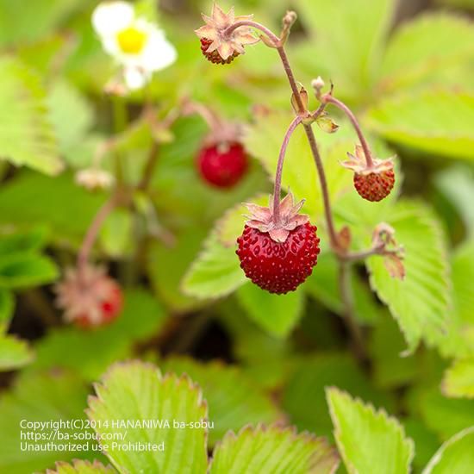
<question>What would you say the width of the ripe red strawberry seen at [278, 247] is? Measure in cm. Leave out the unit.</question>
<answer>1.2</answer>
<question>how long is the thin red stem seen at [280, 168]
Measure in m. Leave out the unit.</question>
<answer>0.015</answer>
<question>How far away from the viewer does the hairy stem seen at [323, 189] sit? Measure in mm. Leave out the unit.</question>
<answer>182</answer>
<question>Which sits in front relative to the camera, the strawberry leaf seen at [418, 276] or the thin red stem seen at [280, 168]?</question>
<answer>thin red stem</answer>
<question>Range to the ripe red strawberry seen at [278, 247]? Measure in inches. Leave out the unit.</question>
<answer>6.6</answer>
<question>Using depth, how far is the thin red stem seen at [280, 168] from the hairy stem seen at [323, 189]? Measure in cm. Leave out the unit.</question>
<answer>1.8</answer>
